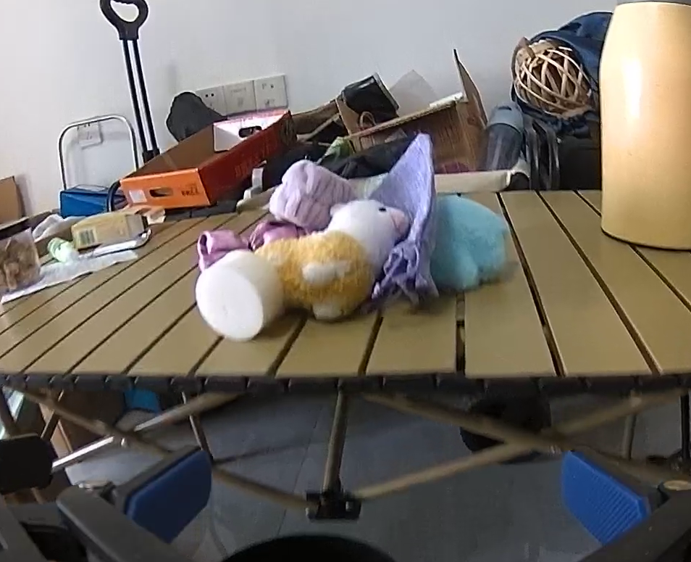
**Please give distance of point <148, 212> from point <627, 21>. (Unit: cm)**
Roughly 73.7 centimeters.

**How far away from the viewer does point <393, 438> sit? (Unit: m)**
That's 1.047 meters.

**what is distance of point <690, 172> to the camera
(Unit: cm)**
Roughly 43.2 centimeters from the viewpoint.

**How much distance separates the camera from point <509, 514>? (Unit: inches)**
The depth is 31.3 inches.

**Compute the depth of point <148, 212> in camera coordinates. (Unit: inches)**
It's 33.2 inches away.

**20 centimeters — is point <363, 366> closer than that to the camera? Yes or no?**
No

